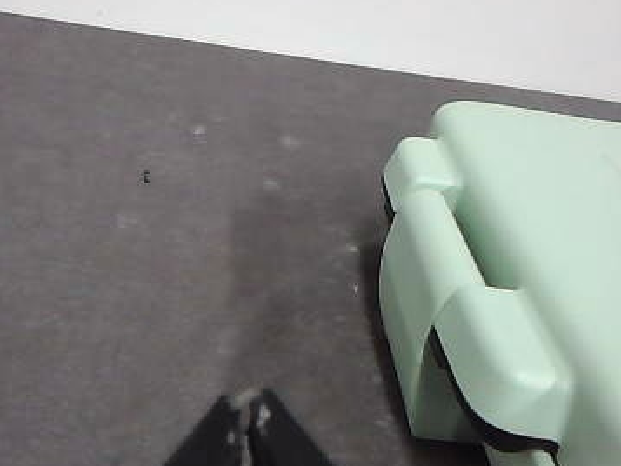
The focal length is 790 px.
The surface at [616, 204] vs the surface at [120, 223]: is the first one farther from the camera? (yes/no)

No

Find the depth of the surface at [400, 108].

About 64.6cm

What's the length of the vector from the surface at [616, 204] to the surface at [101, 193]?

About 26.0cm

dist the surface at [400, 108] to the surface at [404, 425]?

About 37.3cm

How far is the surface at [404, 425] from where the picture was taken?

About 32.0cm

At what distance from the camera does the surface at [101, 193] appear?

About 43.3cm

